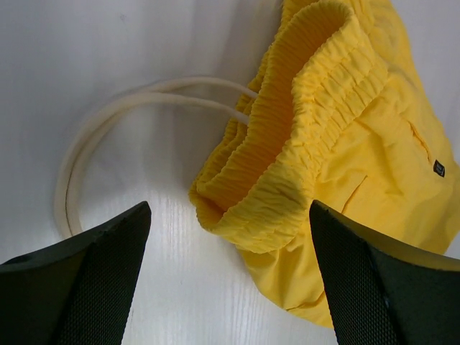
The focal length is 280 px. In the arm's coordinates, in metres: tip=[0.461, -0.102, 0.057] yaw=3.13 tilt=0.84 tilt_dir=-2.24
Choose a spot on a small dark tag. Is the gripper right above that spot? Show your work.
Small dark tag: pixel (438, 168)
Spot straight below the gripper: (226, 206)
Offset right in the image ≈ 0.291 m
Offset up in the image ≈ -0.023 m (measured in the arm's xy plane; from this camera angle, the point appears above the landing spot)
Image right, in the arm's axes = (cos(yaw), sin(yaw)) = (cos(3.13), sin(3.13)) = (-1.000, 0.012)
Image up, in the arm's axes = (-sin(yaw), cos(yaw)) = (-0.012, -1.000)
Move = offset right × image right + offset up × image up = 0.291 × (-1.000, 0.012) + (-0.023) × (-0.012, -1.000) = (-0.291, 0.026) m
Target = tip + move = (0.461, -0.102) + (-0.291, 0.026) = (0.170, -0.076) m
Length of the move = √((-0.291)² + 0.026²) = 0.292 m
Lined up (within 0.02 m)? 0.292 ≥ 0.02, so no
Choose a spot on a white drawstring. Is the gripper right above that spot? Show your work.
White drawstring: pixel (93, 131)
Spot straight below the gripper: (226, 206)
Offset right in the image ≈ -0.053 m
Offset up in the image ≈ 0.040 m
Image right, in the arm's axes = (cos(yaw), sin(yaw)) = (cos(3.13), sin(3.13)) = (-1.000, 0.012)
Image up, in the arm's axes = (-sin(yaw), cos(yaw)) = (-0.012, -1.000)
Move = offset right × image right + offset up × image up = -0.053 × (-1.000, 0.012) + 0.040 × (-0.012, -1.000) = (0.053, -0.041) m
Target = tip + move = (0.461, -0.102) + (0.053, -0.041) = (0.514, -0.143) m
Length of the move = √(0.053² + (-0.041)²) = 0.067 m
Lined up (within 0.02 m)? 0.067 ≥ 0.02, so no
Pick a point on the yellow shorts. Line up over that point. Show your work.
Yellow shorts: pixel (343, 132)
Spot straight below the gripper: (226, 206)
Offset right in the image ≈ 0.071 m
Offset up in the image ≈ 0.036 m
Image right, in the arm's axes = (cos(yaw), sin(yaw)) = (cos(3.13), sin(3.13)) = (-1.000, 0.012)
Image up, in the arm's axes = (-sin(yaw), cos(yaw)) = (-0.012, -1.000)
Move = offset right × image right + offset up × image up = 0.071 × (-1.000, 0.012) + 0.036 × (-0.012, -1.000) = (-0.071, -0.035) m
Target = tip + move = (0.461, -0.102) + (-0.071, -0.035) = (0.390, -0.137) m
Length of the move = √((-0.071)² + (-0.035)²) = 0.079 m
Lined up before the move (within 0.02 m)? 0.079 ≥ 0.02, so no
